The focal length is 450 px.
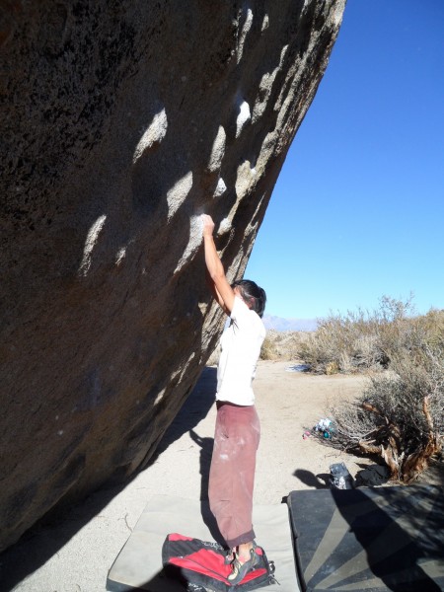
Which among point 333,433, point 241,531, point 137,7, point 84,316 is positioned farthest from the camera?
point 333,433

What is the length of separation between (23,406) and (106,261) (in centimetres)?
63

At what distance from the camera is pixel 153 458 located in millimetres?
4621

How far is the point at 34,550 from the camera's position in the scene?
292 cm

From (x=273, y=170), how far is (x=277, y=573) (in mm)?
2649

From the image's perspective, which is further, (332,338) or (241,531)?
(332,338)

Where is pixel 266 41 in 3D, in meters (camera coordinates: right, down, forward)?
(0.22, -1.27, 2.27)

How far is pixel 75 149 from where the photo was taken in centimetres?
130

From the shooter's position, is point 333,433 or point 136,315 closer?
point 136,315

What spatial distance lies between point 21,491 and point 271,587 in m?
1.41

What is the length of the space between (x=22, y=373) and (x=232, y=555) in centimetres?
179

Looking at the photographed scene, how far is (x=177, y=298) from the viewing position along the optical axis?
2.69 metres

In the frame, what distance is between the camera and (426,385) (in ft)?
16.1

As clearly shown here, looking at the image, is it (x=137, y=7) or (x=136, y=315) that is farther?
(x=136, y=315)

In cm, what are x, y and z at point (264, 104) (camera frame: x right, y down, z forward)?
(24, -108, 255)

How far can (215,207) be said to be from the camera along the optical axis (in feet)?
8.41

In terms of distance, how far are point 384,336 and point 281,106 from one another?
26.3 ft

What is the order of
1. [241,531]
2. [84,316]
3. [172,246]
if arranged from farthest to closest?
[241,531] → [172,246] → [84,316]

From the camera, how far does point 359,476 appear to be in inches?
158

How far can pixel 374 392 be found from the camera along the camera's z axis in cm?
546

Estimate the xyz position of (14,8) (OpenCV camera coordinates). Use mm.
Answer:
(-451, -625, 987)

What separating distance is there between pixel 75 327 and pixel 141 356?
856 mm

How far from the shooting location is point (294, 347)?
49.4 feet
